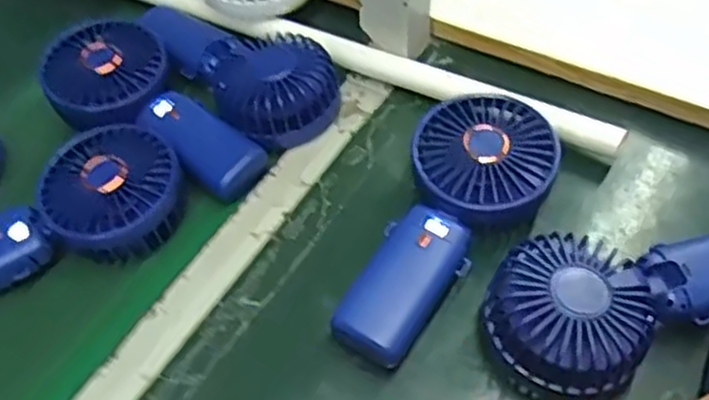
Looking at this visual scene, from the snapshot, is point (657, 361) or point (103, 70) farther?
point (103, 70)

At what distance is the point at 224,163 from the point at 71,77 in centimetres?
13.0

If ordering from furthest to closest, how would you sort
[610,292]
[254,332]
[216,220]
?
1. [216,220]
2. [254,332]
3. [610,292]

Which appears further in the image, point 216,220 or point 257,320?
point 216,220

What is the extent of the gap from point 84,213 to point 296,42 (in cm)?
19.5

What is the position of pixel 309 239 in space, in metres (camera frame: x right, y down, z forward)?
(-0.028, 0.025, 0.466)

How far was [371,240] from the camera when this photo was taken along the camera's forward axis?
46.4 centimetres

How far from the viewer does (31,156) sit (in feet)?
1.761

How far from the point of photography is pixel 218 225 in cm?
48.9

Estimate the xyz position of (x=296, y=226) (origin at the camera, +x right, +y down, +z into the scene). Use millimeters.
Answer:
(-36, 17, 472)

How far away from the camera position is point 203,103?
1.748 ft

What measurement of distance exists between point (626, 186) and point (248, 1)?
11.60 inches

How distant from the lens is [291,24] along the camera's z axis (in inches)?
21.91

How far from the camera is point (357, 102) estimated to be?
1.794 ft

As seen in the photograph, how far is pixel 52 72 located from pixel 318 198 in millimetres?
210

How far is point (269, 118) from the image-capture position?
1.644 feet

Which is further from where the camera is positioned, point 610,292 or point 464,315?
point 464,315

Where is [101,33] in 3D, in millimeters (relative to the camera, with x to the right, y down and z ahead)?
(-185, -122, 548)

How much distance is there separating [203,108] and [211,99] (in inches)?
0.85

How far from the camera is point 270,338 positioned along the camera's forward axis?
1.394 feet

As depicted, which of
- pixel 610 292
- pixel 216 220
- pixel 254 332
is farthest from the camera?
pixel 216 220

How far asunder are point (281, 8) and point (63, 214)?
0.717 ft

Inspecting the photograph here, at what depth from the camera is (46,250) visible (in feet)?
1.503
